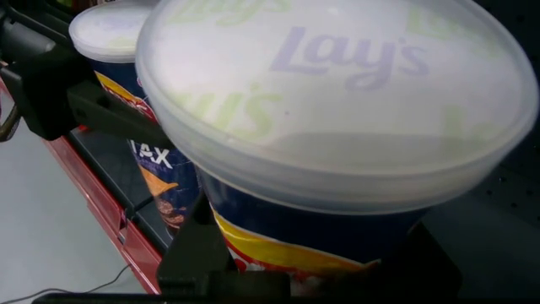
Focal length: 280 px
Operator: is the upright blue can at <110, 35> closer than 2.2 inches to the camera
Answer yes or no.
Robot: no
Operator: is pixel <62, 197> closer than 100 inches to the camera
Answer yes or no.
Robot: yes
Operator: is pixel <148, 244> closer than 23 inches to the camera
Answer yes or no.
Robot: yes
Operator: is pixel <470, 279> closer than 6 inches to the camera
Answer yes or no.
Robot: no
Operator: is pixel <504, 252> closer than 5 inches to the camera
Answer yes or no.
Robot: no
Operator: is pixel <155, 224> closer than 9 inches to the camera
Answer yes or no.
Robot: no
